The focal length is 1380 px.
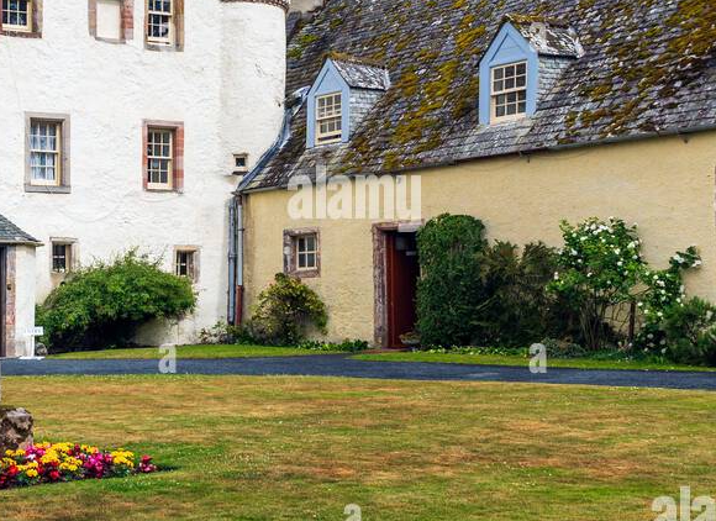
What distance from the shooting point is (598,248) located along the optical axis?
24714mm

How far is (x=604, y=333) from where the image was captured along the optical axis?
25.1 m

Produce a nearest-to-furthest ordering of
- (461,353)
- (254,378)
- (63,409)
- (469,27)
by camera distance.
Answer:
(63,409) → (254,378) → (461,353) → (469,27)

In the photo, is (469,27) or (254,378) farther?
(469,27)

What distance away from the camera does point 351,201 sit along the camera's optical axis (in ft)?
103

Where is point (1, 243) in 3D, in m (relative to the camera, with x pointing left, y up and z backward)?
(7.66, 0.36, -29.63)

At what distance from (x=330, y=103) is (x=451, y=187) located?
18.2 ft

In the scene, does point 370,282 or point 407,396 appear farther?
point 370,282

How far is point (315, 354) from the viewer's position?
28956 millimetres

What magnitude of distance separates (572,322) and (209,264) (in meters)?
12.4

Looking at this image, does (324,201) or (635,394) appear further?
(324,201)

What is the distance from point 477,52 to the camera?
99.9ft

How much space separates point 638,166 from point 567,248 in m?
2.01

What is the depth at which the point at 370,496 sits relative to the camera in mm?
10005

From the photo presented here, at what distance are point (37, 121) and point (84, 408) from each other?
1757cm

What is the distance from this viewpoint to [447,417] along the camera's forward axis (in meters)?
15.0

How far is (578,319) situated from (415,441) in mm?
12935

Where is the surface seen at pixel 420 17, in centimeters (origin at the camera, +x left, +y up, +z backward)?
(-155, 602, -3418)

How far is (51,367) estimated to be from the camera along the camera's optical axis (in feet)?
83.3

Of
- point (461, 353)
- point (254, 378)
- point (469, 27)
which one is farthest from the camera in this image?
point (469, 27)

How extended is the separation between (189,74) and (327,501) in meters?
26.2

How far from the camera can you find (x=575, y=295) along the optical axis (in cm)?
2506

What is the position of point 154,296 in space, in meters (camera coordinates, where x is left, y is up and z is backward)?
(4.75, -0.85, -32.24)
